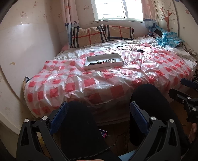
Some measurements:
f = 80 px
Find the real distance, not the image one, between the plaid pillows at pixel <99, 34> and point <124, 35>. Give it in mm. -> Around 471 mm, point to point.
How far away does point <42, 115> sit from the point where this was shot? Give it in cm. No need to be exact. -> The depth is 38 cm.
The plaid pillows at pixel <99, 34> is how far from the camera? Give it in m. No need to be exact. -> Approximately 1.12 m.
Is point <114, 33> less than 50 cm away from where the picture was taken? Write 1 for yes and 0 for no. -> 0
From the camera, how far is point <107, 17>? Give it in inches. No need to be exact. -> It's 49 in away.
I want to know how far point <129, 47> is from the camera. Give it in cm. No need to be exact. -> Roughly 86 cm from the viewpoint.
